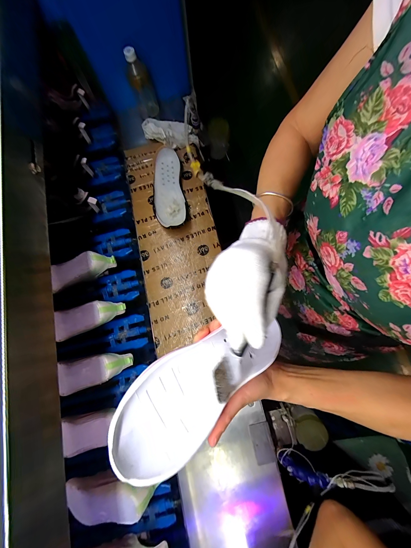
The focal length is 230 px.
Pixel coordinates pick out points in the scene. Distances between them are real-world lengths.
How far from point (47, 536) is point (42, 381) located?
1.056 ft

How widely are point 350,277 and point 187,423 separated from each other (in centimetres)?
22.6

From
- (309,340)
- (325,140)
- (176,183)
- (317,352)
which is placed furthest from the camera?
(176,183)

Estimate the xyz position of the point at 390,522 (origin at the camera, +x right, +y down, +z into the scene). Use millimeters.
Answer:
(429, 575, 523)

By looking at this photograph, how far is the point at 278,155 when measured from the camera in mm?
341

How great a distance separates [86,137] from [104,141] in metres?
0.05

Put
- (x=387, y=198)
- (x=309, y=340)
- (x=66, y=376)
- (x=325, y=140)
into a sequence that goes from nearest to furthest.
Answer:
(x=387, y=198)
(x=325, y=140)
(x=309, y=340)
(x=66, y=376)

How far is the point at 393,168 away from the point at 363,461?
34.99 inches

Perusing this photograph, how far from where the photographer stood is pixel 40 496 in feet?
1.72

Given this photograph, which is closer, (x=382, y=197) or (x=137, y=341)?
(x=382, y=197)

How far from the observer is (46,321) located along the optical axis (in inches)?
24.47

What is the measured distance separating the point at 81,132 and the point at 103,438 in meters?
0.81

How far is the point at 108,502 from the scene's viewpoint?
0.49m

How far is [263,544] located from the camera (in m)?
0.49

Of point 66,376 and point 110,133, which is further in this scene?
point 110,133

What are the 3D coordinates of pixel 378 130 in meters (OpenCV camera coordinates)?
(0.143, -0.118, 0.187)

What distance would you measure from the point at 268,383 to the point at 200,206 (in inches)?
20.51

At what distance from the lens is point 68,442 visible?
540 millimetres

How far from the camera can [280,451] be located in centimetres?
50.1

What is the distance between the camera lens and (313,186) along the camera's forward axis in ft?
0.86

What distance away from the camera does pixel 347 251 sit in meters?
0.23

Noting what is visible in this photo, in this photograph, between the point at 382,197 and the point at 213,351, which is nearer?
the point at 382,197

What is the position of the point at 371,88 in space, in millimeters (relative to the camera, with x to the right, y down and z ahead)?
(133, -149, 181)
